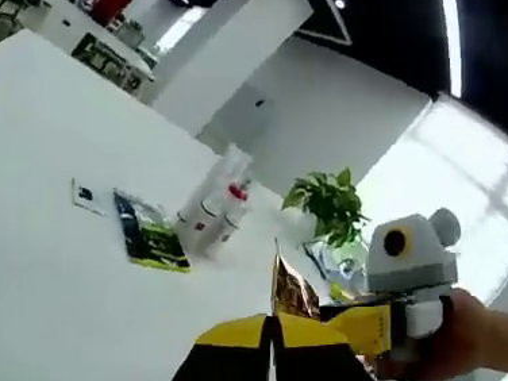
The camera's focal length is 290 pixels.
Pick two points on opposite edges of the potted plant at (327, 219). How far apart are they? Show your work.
Physical size ≈ 37.6 cm
Edge pixels: (310, 173), (337, 246)
Size in pixels = √((337 - 310)² + (246 - 173)²) = 78 px
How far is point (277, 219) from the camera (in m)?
1.268
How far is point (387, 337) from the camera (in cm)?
12.8
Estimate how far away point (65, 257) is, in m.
0.244
